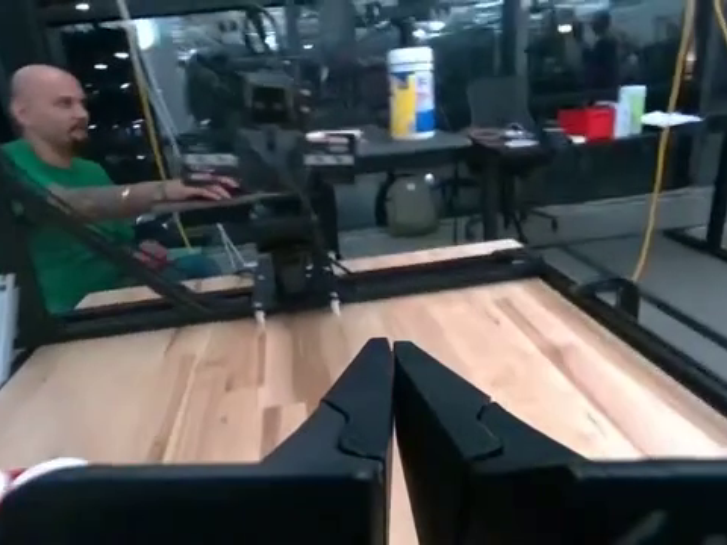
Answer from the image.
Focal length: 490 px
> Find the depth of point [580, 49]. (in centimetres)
344.6
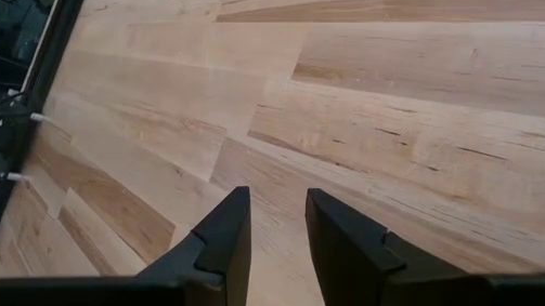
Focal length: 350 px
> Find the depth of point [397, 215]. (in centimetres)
18.2
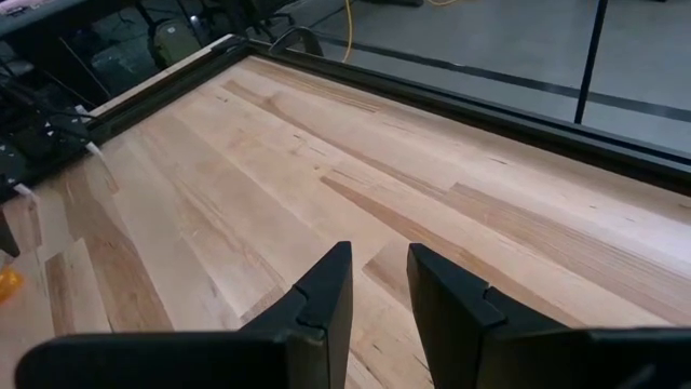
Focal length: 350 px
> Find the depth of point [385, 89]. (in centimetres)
42.7
